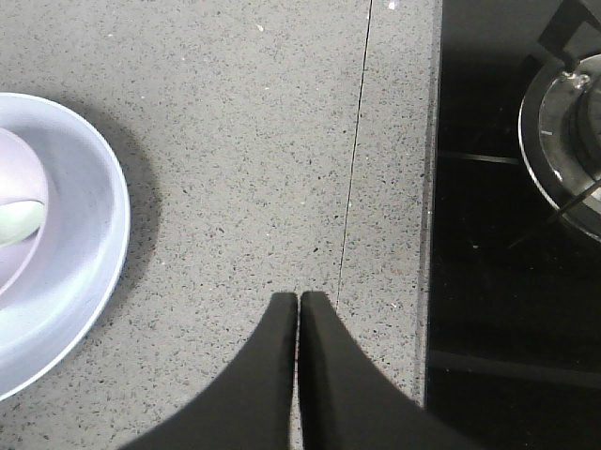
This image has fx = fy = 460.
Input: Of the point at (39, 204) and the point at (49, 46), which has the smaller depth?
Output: the point at (39, 204)
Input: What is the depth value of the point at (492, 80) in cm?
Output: 37.0 cm
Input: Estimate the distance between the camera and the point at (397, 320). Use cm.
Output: 30.7 cm
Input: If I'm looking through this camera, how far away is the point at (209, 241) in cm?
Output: 33.2 cm
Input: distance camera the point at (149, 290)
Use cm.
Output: 32.1 cm
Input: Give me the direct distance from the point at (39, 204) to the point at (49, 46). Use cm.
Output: 16.2 cm
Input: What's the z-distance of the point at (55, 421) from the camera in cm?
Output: 29.2 cm
